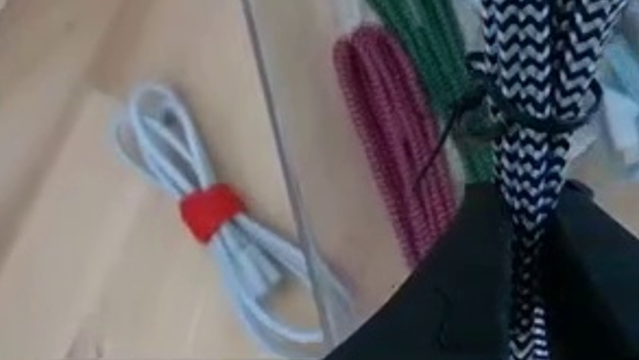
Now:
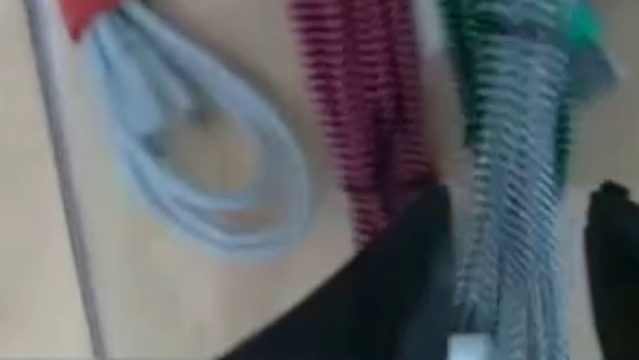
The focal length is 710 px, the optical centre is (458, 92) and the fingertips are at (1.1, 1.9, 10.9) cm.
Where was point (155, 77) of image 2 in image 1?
[257, 260]
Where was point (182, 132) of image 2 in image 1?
[273, 293]
